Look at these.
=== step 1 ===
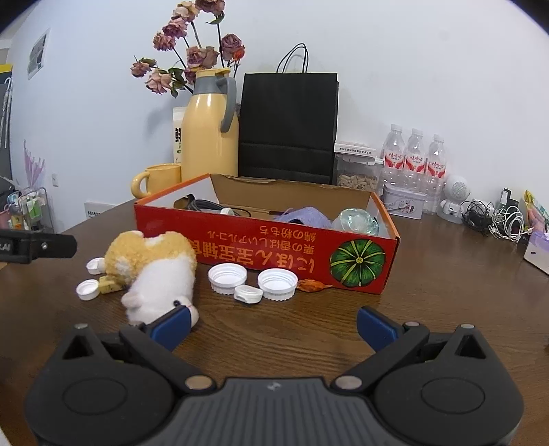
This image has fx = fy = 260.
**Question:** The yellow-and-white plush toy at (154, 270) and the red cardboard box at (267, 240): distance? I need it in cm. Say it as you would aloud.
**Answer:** Twelve centimetres.

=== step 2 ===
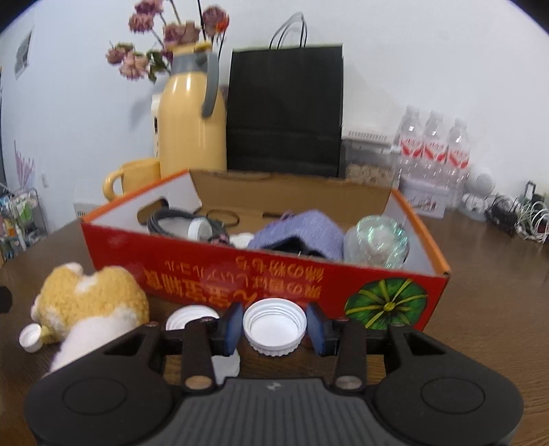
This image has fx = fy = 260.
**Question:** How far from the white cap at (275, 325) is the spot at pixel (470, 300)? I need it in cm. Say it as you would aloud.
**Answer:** Twenty-four centimetres.

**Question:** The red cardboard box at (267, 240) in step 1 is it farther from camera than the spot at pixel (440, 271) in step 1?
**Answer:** No.

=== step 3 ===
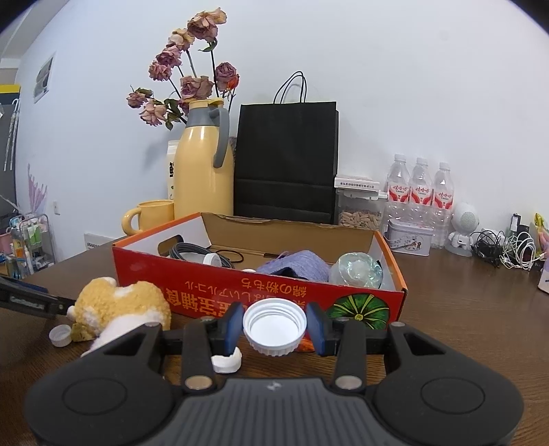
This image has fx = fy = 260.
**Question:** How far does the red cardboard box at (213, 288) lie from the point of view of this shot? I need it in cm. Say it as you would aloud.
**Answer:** Twenty-four centimetres.

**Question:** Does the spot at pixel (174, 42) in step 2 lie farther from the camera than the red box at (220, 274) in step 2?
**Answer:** Yes.

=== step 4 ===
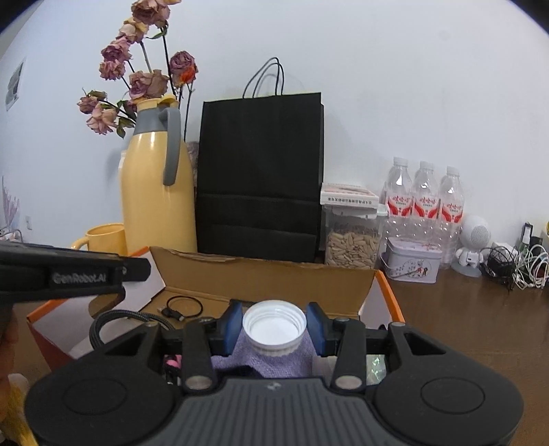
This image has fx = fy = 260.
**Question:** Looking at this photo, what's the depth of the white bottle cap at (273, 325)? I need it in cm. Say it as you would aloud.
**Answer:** Thirteen centimetres.

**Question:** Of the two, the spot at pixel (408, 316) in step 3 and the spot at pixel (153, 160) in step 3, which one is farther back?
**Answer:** The spot at pixel (153, 160) in step 3.

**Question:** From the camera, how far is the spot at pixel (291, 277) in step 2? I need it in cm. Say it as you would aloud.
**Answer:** Seventeen centimetres.

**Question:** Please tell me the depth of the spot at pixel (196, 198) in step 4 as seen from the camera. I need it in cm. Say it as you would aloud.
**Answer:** Fifty-two centimetres.

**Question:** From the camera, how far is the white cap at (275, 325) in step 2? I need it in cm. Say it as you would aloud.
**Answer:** Thirteen centimetres.

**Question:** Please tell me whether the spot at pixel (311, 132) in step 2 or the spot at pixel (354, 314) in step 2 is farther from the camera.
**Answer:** The spot at pixel (311, 132) in step 2.

